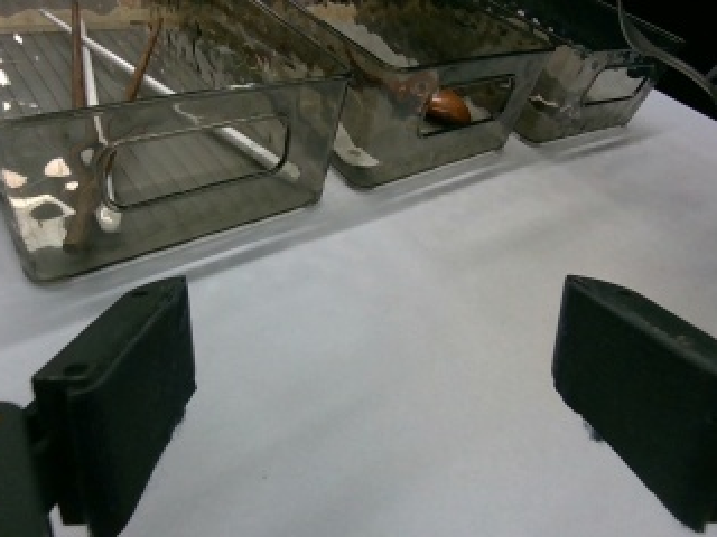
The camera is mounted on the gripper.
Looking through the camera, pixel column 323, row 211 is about 27.1cm away.
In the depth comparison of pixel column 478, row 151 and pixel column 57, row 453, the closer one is pixel column 57, row 453.
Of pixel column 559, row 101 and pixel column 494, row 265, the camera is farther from pixel column 559, row 101.
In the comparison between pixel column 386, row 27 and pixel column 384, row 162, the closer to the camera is pixel column 384, row 162.
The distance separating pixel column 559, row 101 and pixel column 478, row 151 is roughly 7.9cm.
